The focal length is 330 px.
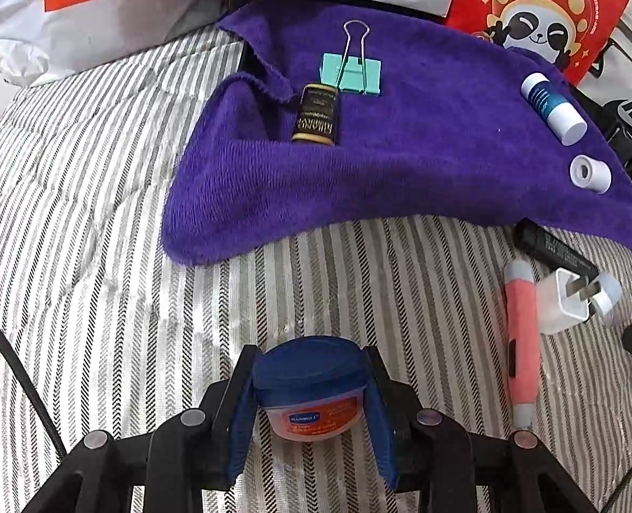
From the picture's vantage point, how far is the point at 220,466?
0.062 m

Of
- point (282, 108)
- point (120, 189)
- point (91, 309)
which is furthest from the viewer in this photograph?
point (282, 108)

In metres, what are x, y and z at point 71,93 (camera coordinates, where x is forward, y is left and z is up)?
(0.196, 0.204, 0.141)

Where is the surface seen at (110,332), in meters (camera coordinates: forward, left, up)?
(0.122, 0.090, -0.033)

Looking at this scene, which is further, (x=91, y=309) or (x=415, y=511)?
(x=91, y=309)

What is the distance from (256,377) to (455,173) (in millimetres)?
124

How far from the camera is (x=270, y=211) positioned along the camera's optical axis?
14.6cm

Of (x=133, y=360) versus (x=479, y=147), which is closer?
(x=133, y=360)

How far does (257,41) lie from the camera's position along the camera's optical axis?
18.1 cm

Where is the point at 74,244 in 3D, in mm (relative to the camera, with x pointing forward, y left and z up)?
(139, 126, 8)

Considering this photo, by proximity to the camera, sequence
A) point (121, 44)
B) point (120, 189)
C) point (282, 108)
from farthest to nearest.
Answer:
point (121, 44)
point (282, 108)
point (120, 189)

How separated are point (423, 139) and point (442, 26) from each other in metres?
0.165

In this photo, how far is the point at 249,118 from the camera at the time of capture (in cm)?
14.7

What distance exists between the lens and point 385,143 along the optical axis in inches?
7.42

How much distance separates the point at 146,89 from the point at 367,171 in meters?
0.184

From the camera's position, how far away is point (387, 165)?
5.45 inches

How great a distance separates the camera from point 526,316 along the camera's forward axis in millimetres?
139

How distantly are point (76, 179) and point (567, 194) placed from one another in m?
0.295

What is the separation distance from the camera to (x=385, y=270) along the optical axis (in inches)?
6.04

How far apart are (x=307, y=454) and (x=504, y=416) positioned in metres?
0.095

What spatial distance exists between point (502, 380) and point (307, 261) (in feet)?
0.368

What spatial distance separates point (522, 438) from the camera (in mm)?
63
